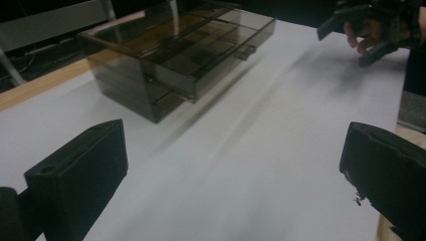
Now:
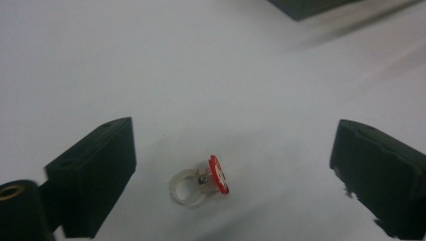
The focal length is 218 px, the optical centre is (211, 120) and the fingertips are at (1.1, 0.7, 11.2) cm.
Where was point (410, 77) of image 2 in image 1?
[240, 146]
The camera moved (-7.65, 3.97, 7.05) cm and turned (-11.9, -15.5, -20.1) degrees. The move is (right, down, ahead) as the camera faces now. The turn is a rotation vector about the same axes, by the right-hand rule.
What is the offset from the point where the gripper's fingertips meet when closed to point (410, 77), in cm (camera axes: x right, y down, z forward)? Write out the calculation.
In image 1: (240, 146)
Lens distortion: small
Without the rotation = (240, 146) rotated by (11.9, 15.5, 20.1) degrees = (299, 121)
Shift in x = 299 - 410 = -111 px
Pixels from centre = 299 - 211 = 88 px
Depth = (focal length × move right - pixels from centre × move ahead) / shift = (218 × (-7.65) - 88 × 7.05) / (-111) = (-1667.7 - 620.4) / (-111) = -2288.1 / (-111) = 20.6 cm
Right of the camera = (x - centre x) × depth / focal length = (410 - 211) × 20.6 / 218 = 18.8 cm
Down from the camera = (y - centre y) × depth / focal length = (77 - 120) × 20.6 / 218 = -4.1 cm
From the fingertips = (right, down, depth) - fingertips = (18.8, -4.1, 20.6) - (1.1, 0.7, 11.2) = (17.7, -4.8, 9.4) cm
Between the fingers? no
